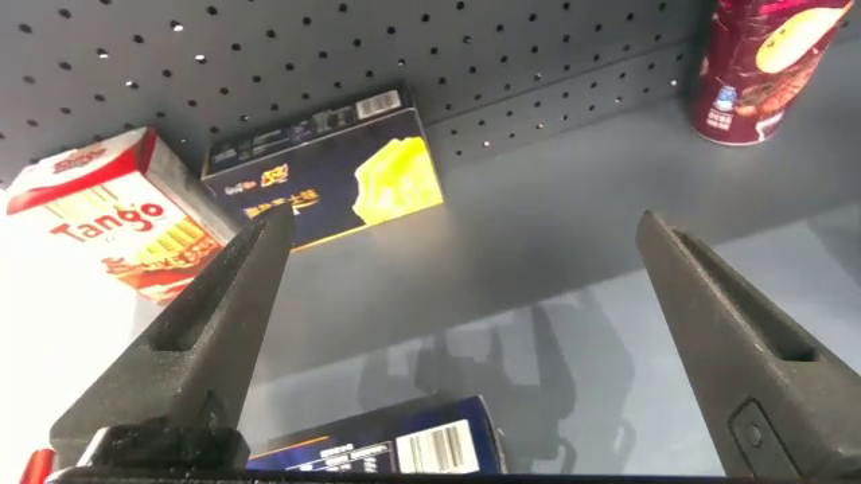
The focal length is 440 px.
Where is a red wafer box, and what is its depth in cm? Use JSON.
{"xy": [109, 196], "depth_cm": 28.5}
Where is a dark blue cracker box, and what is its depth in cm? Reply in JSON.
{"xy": [339, 163], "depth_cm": 32.7}
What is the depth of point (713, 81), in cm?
32.9
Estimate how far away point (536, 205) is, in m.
0.365
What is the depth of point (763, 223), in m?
0.313
